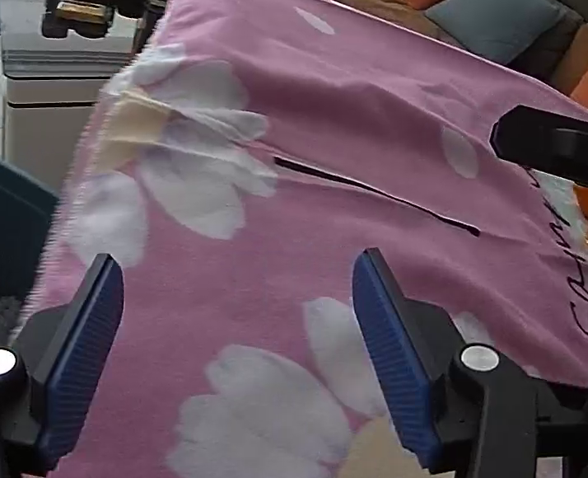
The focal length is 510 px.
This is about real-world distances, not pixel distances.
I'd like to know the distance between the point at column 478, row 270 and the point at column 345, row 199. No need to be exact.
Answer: about 8 centimeters
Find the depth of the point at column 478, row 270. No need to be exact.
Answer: about 24 centimeters
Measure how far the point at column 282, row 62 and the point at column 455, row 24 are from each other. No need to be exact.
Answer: about 143 centimeters
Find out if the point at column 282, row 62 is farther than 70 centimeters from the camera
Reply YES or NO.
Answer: NO
